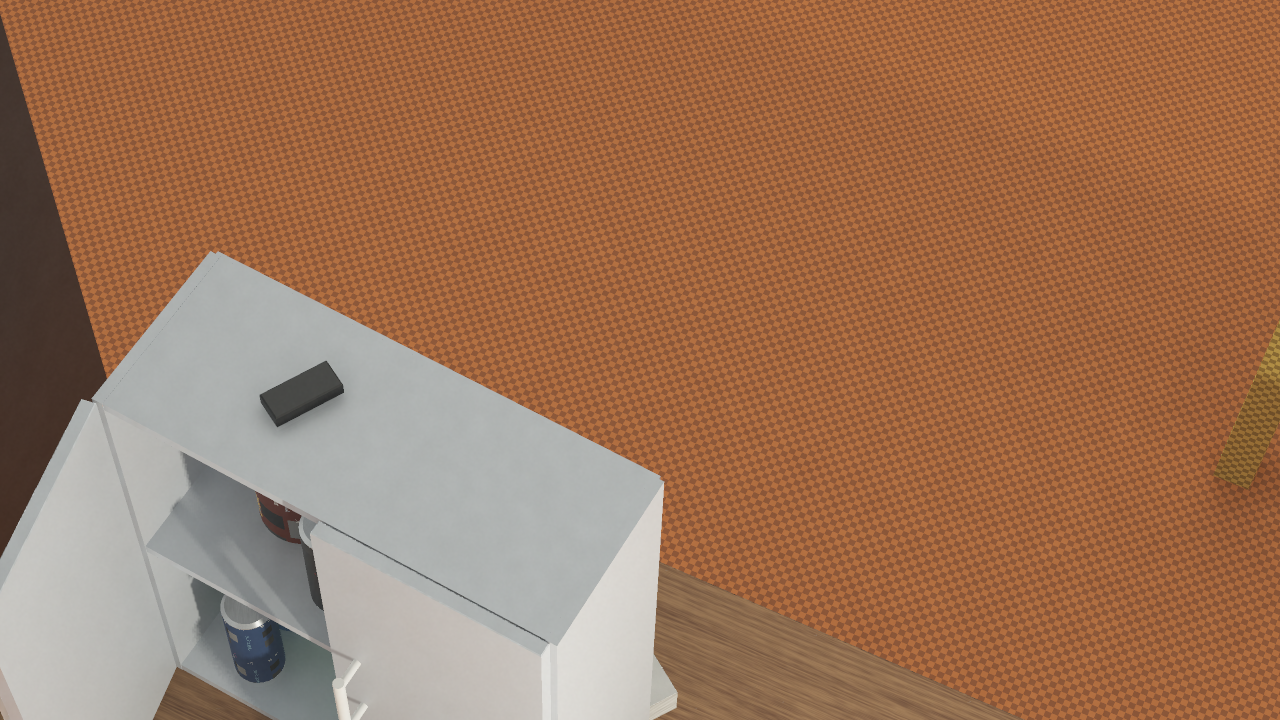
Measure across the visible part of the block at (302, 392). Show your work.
True size ≈ 6.6 cm
Edges: (267, 411), (336, 375)
Apparent size = √((336 − 267)² + (411 − 375)²) = 78 px
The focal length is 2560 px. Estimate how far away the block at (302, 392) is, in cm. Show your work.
Depth = focal length × true size ÷ apparent size = 2560 × 6.6 ÷ 78 = 216.6 cm
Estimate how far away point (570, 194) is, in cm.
403.1
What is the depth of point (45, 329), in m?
2.843
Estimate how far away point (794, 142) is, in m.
4.095
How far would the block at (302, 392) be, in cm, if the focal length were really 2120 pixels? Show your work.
Depth = focal length × true size ÷ apparent size = 2120 × 6.6 ÷ 78 = 179.4 cm
